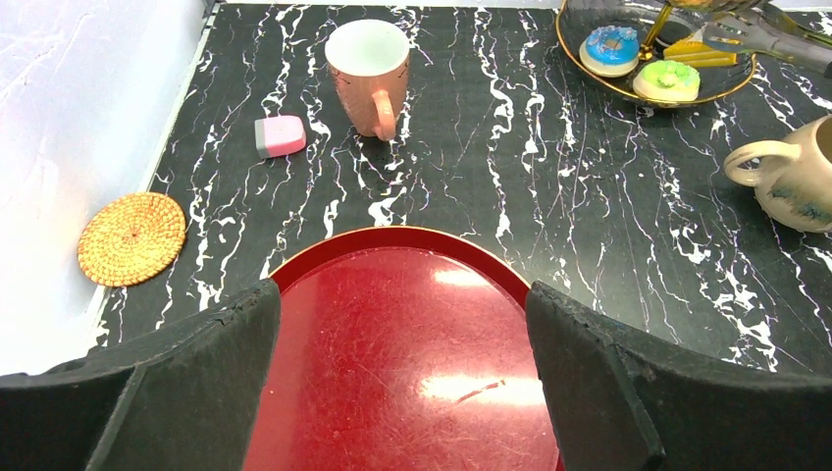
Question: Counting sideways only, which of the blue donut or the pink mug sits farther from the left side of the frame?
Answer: the blue donut

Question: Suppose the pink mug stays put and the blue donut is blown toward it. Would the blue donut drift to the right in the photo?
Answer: no

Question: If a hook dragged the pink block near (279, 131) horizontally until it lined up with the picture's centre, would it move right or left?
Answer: right

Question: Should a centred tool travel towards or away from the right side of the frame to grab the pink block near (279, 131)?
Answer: away from

